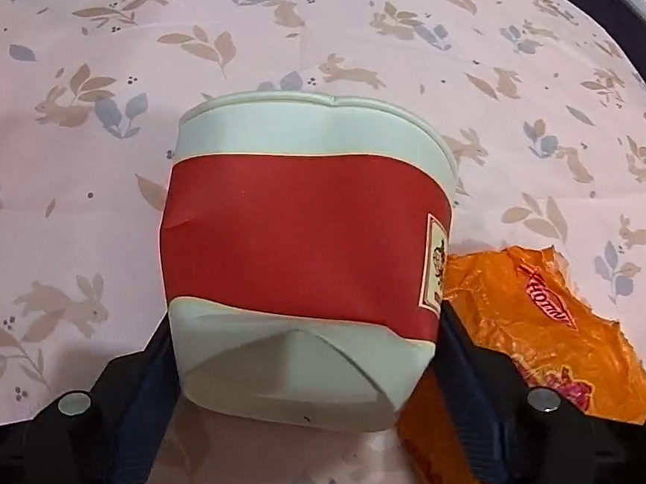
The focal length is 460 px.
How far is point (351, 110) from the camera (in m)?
0.12
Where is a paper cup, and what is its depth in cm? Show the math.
Location: (308, 260)
Endpoints: (159, 241), (442, 276)
Size in pixels = sqrt((442 - 159)**2 + (276 - 241)**2) = 285 px
True size ~ 6.8 cm
Depth = focal length * true size / size in pixels = 460 * 6.8 / 285 = 11.0 cm
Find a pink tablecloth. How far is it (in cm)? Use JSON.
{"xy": [7, 156], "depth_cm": 14.4}
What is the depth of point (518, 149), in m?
0.20
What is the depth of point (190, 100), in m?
0.17
